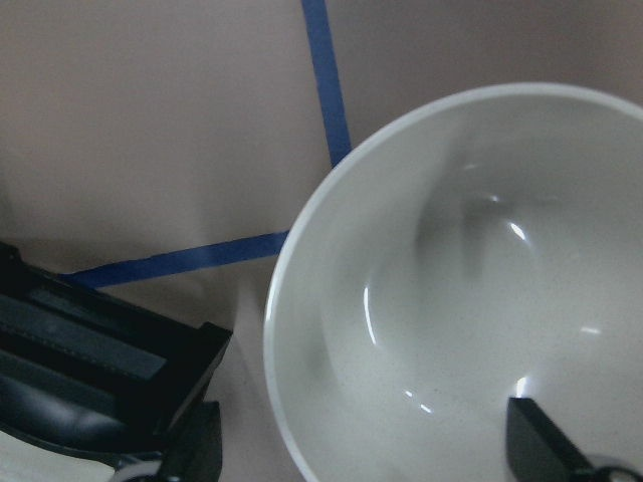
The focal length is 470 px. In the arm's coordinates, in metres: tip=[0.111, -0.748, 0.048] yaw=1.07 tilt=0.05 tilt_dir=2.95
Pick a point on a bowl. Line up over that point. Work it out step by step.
Bowl: pixel (458, 271)
Going straight down, the gripper lands at: (355, 374)
Offset right in the picture ≈ 0.046 m
Offset up in the picture ≈ 0.040 m
Picture right, in the arm's axes = (cos(yaw), sin(yaw)) = (cos(1.07), sin(1.07)) = (0.480, 0.877)
Picture up, in the arm's axes = (-sin(yaw), cos(yaw)) = (-0.877, 0.480)
Move = offset right × picture right + offset up × picture up = 0.046 × (0.480, 0.877) + 0.040 × (-0.877, 0.480) = (-0.013, 0.060) m
New position = tip + move = (0.111, -0.748) + (-0.013, 0.060) = (0.098, -0.688) m
Length of the move = √((-0.013)² + 0.060²) = 0.061 m
Lined up before the move (within 0.02 m)? 0.061 ≥ 0.02, so no
